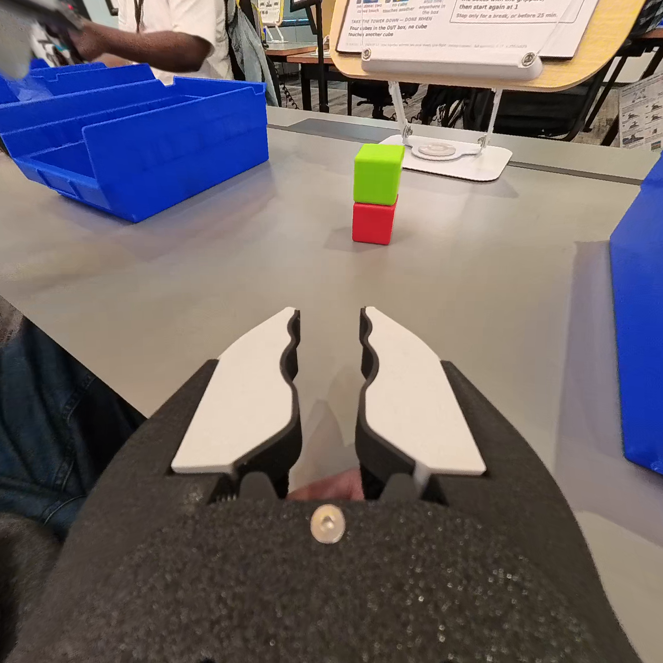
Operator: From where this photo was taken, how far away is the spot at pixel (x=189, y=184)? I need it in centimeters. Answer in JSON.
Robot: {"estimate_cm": 38.4}
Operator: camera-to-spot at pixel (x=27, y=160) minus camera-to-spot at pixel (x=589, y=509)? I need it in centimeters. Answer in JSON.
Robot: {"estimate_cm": 22.4}
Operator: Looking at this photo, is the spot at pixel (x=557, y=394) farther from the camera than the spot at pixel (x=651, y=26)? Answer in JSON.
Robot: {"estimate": false}
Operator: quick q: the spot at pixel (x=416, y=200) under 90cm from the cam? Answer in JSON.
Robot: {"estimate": true}
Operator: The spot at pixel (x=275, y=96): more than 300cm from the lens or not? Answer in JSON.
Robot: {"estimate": false}
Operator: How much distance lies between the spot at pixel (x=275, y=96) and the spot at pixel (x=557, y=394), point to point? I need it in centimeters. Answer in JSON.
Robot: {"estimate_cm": 157.0}
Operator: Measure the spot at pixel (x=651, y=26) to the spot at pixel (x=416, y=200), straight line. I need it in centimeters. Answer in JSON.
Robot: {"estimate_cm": 168.2}
